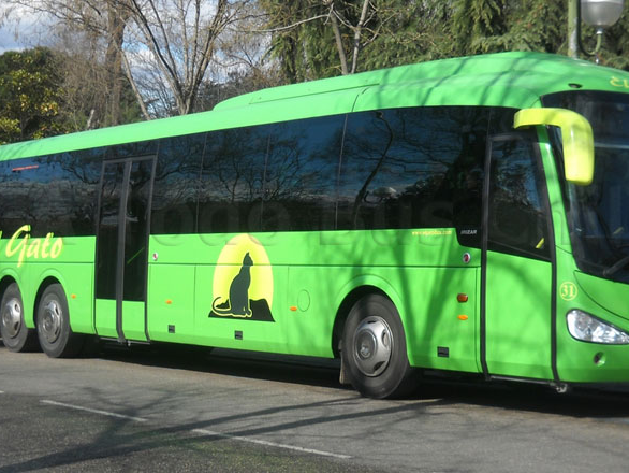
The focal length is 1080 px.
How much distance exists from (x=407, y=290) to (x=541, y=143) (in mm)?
2015

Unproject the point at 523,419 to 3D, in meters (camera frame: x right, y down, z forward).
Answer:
(1.86, 1.63, 9.61)

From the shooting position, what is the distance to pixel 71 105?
3291cm

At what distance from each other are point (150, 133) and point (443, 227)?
5767mm

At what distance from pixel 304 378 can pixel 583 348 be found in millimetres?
4987

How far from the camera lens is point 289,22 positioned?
70.1 ft

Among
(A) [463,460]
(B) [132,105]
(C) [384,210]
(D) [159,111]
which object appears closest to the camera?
(A) [463,460]

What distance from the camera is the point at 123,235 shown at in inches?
582

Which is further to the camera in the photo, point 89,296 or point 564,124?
point 89,296

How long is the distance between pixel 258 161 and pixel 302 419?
408 cm

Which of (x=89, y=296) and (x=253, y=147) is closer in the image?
(x=253, y=147)

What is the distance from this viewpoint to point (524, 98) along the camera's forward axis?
32.0ft

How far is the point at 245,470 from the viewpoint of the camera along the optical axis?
276 inches

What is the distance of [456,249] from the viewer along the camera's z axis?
398 inches

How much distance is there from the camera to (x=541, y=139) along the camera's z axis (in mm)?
9532

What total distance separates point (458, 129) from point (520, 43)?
31.3 ft

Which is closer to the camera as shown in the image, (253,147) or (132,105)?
(253,147)

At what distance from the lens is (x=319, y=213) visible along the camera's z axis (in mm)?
11655

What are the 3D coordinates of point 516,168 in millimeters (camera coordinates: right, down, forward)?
(1835, -618, 9714)

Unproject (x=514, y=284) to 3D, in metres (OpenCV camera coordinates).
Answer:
(1.79, 0.43, 9.58)

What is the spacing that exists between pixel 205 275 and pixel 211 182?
1.15 meters

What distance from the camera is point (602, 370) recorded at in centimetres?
916

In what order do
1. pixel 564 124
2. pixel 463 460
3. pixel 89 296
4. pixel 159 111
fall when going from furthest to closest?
pixel 159 111
pixel 89 296
pixel 564 124
pixel 463 460
